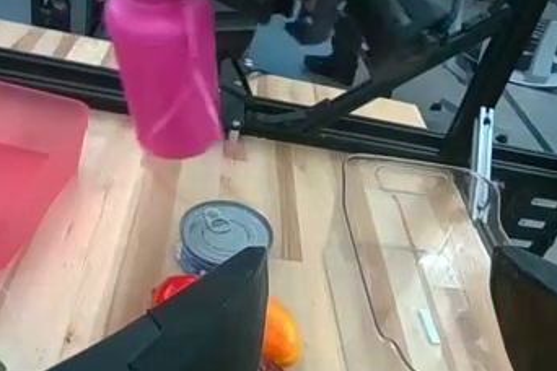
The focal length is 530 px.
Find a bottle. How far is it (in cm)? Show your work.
Location: (160, 18)
Edge pixels: (114, 40), (213, 16)
Apparent size = √((213 − 114)² + (40 − 16)²) = 102 px
Real size ≈ 6.7 cm
Distance from the camera = focal length × real size / apparent size = 530 × 6.7 / 102 = 34.8 cm
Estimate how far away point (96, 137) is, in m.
0.592
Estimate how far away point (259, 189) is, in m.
0.601
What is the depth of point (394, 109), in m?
0.860
